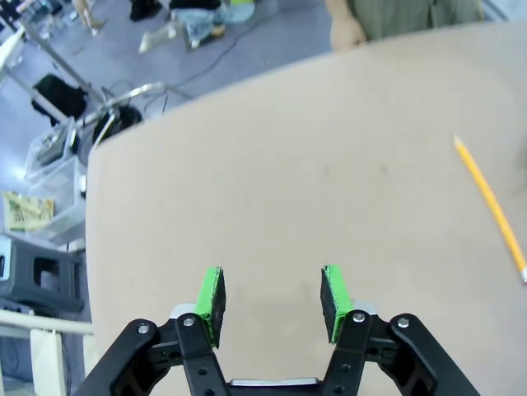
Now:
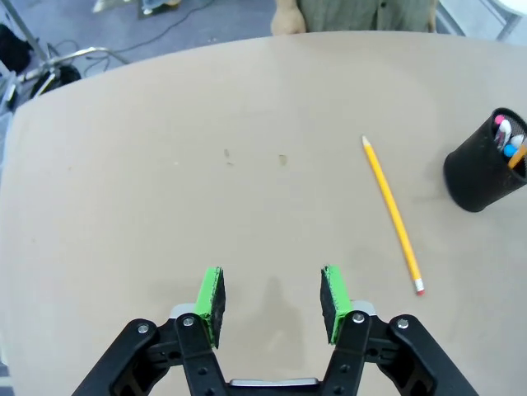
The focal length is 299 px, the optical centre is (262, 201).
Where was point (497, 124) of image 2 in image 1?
out of view
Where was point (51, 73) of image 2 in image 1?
[110, 114]
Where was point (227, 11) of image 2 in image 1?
[274, 32]
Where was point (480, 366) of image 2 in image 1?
out of view
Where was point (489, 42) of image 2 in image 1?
out of view
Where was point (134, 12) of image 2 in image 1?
[182, 46]
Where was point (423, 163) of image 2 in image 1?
[511, 154]
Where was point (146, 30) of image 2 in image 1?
[198, 61]
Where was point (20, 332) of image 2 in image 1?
hidden
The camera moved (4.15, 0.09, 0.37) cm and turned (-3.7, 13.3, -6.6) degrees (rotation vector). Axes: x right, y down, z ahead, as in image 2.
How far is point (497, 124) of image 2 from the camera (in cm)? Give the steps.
Same point in image 1: out of view, so can't triangulate
Depth by eye ≈ 21.4 cm
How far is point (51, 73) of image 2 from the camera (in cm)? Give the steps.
Same point in image 1: (110, 114)
Lens distortion: too large to triangulate
Depth by eye ≈ 131.2 cm
